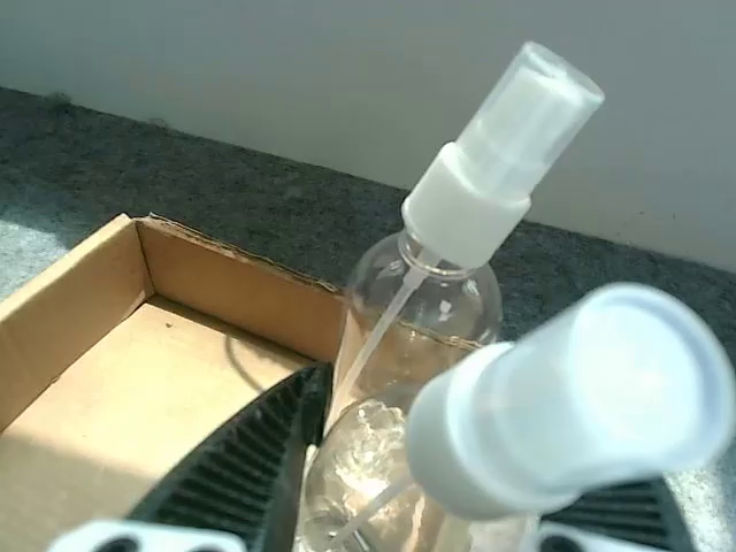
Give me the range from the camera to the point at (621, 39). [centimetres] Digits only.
23.5
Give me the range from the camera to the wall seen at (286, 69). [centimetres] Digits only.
27.7
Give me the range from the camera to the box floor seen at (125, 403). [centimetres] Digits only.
18.8
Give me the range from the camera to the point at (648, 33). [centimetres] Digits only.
23.1
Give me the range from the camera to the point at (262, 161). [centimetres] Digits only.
30.7
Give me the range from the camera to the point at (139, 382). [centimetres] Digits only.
19.4
